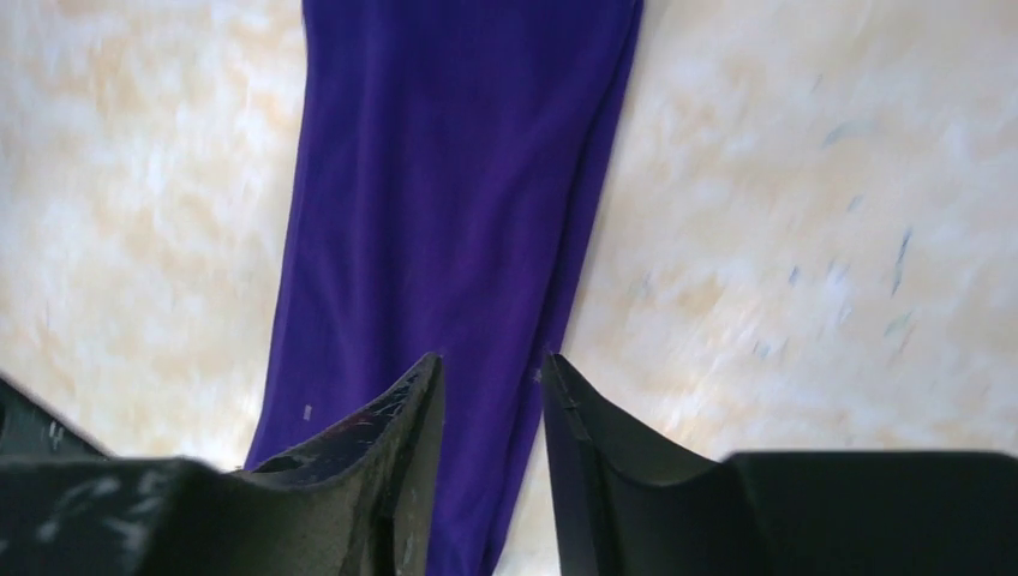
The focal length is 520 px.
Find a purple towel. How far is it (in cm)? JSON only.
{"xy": [465, 96], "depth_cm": 22.4}
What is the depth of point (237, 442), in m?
0.297
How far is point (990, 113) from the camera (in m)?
0.187
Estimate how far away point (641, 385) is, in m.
0.236
